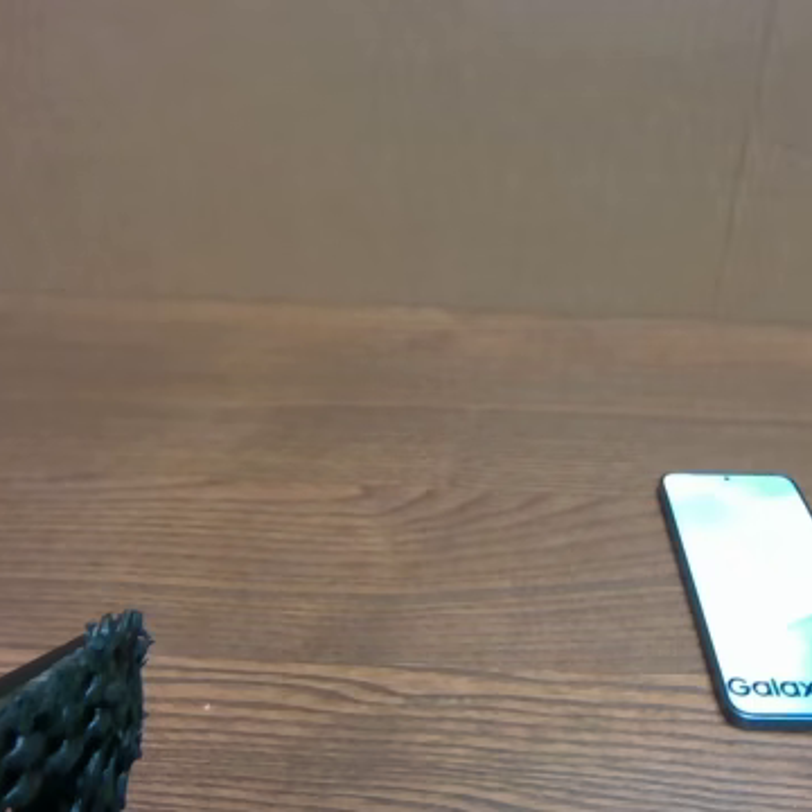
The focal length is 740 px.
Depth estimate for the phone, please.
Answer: About 32.3 cm.
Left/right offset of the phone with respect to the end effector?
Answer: Around 12.3 cm to the right.
